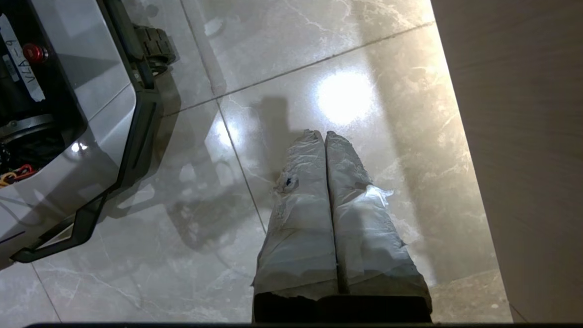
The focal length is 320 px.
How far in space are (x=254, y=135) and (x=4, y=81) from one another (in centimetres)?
42.8

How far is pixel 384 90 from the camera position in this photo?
665mm

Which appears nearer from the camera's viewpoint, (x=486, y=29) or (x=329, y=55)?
(x=486, y=29)

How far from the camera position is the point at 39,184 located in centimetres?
50.3

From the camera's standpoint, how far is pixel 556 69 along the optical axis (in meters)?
0.264

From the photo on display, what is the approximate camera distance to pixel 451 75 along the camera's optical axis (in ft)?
1.496

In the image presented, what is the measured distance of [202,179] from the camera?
0.731 meters

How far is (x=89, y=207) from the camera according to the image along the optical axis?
0.528 metres

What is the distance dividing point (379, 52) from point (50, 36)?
55.8cm

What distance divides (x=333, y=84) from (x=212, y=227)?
16.64 inches

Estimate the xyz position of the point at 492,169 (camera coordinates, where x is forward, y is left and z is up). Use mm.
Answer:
(429, -274, -8)

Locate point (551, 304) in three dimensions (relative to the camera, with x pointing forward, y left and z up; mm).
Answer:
(396, -327, -177)

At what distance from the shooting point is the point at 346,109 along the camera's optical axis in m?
0.678

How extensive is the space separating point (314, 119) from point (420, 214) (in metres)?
0.317

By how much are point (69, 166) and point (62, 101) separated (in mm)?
98

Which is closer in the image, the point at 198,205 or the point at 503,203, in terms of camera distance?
the point at 503,203

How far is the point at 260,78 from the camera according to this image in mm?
679

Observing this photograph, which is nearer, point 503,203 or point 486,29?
point 486,29

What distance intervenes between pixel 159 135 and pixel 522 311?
29.44 inches

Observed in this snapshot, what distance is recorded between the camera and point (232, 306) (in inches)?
30.89

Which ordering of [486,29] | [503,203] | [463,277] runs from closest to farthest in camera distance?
[486,29], [503,203], [463,277]

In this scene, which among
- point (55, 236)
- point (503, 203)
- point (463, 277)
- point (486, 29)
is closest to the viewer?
point (486, 29)

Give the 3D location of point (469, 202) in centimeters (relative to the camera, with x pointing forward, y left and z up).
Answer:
(69.6, -39.2, -8.5)
